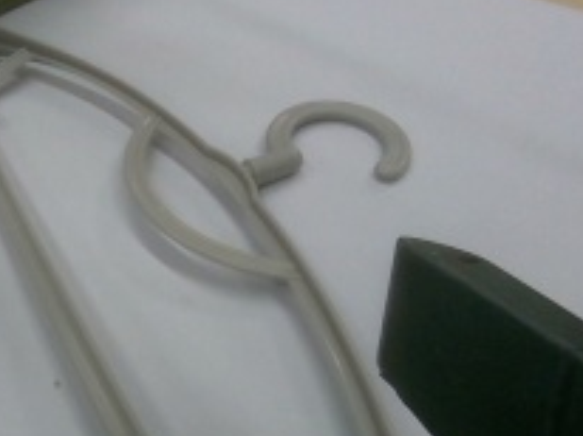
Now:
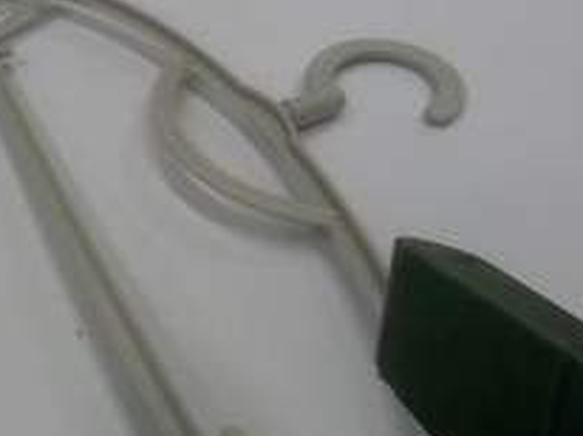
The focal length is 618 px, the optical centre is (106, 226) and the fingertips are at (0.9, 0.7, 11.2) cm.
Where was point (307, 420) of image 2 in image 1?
out of view
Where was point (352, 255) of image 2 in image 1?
[309, 306]
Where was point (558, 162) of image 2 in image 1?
[497, 215]
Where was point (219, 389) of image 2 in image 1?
[186, 434]
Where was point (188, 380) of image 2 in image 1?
[157, 427]
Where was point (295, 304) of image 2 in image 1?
[258, 353]
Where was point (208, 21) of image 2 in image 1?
[175, 84]
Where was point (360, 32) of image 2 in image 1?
[315, 95]
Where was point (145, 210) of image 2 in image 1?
[118, 265]
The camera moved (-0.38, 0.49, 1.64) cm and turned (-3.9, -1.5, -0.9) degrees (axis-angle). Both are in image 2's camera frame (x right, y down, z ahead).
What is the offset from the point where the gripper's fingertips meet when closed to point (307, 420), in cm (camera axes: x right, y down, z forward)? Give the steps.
In image 1: out of view, so can't triangulate
Depth by eye ≈ 18.1 cm
Right of the camera = (x - centre x) × depth / focal length = (307 - 106) × 18.1 / 618 = 5.9 cm
Down from the camera = (y - centre y) × depth / focal length = (420 - 226) × 18.1 / 618 = 5.7 cm
From the fingertips = (right, down, depth) - fingertips = (5.9, 5.7, 18.1) - (0.9, 0.7, 11.2) = (5.0, 5.0, 6.9) cm
If I closed now, would that point be between the fingertips? no
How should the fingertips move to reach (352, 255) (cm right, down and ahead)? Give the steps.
In image 1: (309, 306)
Lens distortion: small
With the camera's turn undone = (309, 306) rotated by (3.9, 1.5, 0.9) degrees = (325, 267)
Parallax in x = 325 - 352 = -27 px
Pixels from centre = 325 - 106 = 219 px
Depth = (focal length × move right - pixels from centre × move ahead) / parallax = (618 × (-0.38) - 219 × 1.64) / (-27) = (-234.84 - 359.16) / (-27) = -594 / (-27) = 22.0 cm
Right of the camera = (x - centre x) × depth / focal length = (352 - 106) × 22.0 / 618 = 8.8 cm
Down from the camera = (y - centre y) × depth / focal length = (255 - 226) × 22.0 / 618 = 1.0 cm
From the fingertips = (right, down, depth) - fingertips = (8.8, 1.0, 22.0) - (0.9, 0.7, 11.2) = (7.9, 0.3, 10.8) cm
If I closed now, would that point be between the fingertips? no
